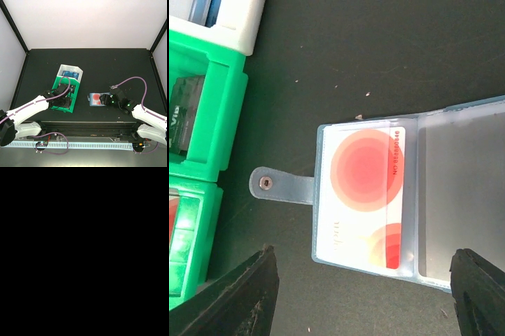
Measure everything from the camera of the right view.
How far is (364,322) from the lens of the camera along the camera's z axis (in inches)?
7.04

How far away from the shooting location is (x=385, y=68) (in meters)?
0.19

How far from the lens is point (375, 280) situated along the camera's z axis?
0.18 metres

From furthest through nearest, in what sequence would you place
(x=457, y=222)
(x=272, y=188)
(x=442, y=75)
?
(x=272, y=188) > (x=442, y=75) > (x=457, y=222)

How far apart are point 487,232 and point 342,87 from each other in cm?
14.6

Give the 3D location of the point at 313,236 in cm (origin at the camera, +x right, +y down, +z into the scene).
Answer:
(-1.7, 5.2, 20.7)

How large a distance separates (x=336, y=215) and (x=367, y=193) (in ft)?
0.10

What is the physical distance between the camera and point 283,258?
0.23m

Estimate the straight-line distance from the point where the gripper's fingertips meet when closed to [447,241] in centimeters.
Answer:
6.9

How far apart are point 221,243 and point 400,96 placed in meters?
0.23

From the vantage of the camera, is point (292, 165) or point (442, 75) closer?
point (442, 75)

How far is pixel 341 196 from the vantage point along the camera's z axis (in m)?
0.19

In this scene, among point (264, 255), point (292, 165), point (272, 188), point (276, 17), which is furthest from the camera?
point (276, 17)

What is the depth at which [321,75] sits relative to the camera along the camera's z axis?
23.0 cm

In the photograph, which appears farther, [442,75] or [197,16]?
[197,16]

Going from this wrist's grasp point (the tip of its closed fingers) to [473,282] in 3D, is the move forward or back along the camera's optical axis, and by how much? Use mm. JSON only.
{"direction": "back", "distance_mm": 22}

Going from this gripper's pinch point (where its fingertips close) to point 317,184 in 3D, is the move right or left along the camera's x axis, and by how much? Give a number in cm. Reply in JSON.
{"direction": "left", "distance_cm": 2.4}

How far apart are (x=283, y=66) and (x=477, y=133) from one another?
0.19 meters

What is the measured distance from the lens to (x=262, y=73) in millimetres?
280

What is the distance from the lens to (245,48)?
0.862ft

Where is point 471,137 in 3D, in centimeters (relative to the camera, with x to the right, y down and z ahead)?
(7.3, -1.7, 14.3)

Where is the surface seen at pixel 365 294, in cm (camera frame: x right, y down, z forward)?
(1.9, 8.4, 18.1)

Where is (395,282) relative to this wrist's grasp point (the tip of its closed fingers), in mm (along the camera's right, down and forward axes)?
(27, 38, 74)

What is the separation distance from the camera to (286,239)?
23.1cm

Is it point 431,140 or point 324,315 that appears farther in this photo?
point 324,315

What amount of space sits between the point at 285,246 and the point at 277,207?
0.115 feet

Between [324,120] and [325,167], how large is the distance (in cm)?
4.4
